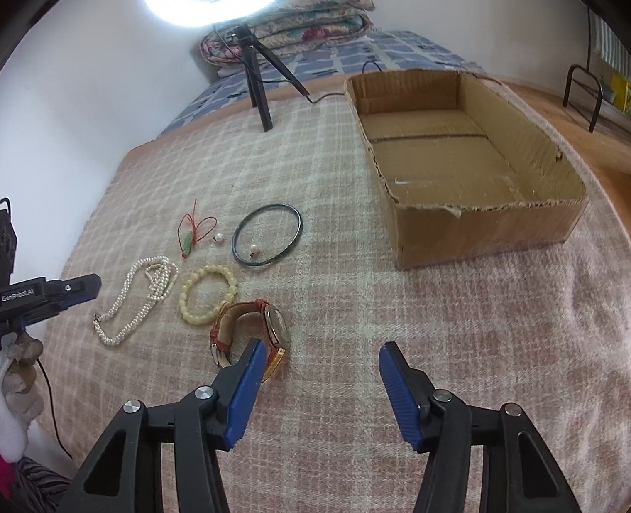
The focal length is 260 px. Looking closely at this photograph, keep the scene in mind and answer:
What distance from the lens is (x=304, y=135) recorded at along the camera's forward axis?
322 millimetres

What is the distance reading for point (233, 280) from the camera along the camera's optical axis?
211 millimetres

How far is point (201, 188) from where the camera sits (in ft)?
1.037

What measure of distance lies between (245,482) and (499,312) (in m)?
0.214

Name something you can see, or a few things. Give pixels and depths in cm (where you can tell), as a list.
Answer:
- cream bead bracelet (209,293)
- twisted pearl necklace (130,308)
- open cardboard box (461,154): 22.6 cm
- black tripod (257,71): 32.8 cm
- dark bangle (268,233)
- brown-strap watch (250,329): 18.5 cm

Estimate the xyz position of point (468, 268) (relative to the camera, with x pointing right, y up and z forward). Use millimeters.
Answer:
(113, -7, 165)

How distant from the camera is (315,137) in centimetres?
31.1

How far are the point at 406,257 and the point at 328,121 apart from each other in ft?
0.846

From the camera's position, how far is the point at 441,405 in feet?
0.212

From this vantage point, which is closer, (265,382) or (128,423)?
(128,423)

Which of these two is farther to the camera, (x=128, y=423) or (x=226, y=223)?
(x=226, y=223)

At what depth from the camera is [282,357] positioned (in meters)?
0.166

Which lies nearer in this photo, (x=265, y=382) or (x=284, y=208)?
(x=265, y=382)

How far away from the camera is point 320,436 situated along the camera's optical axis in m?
0.130

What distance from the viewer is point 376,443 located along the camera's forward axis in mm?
120

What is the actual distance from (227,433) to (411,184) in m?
0.225

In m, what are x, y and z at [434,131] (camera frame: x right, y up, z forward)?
(0.140, 0.151, 0.254)

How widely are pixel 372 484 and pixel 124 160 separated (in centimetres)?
83.7
